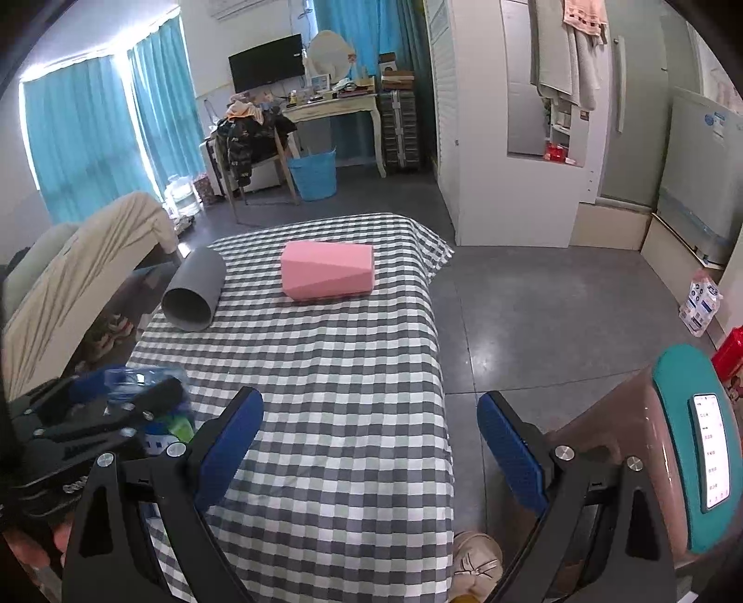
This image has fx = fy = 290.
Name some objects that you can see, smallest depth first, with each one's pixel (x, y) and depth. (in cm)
pink box: [310, 269]; 29.5 cm
gray cylinder: [189, 302]; 33.9 cm
wooden chair: [280, 157]; 165.9 cm
blue trash bin: [314, 177]; 180.5 cm
gray suitcase: [400, 145]; 196.2 cm

